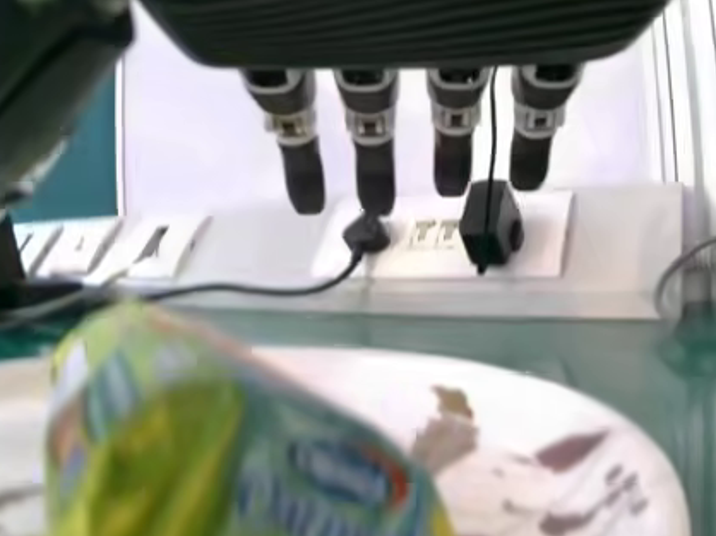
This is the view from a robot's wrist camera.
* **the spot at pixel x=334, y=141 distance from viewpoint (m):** 0.644
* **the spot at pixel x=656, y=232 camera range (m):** 0.445
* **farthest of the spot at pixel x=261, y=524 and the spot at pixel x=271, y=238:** spot at pixel x=271, y=238
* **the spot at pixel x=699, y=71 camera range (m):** 0.469
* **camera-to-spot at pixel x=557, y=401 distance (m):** 0.195
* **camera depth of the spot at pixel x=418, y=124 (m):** 0.594
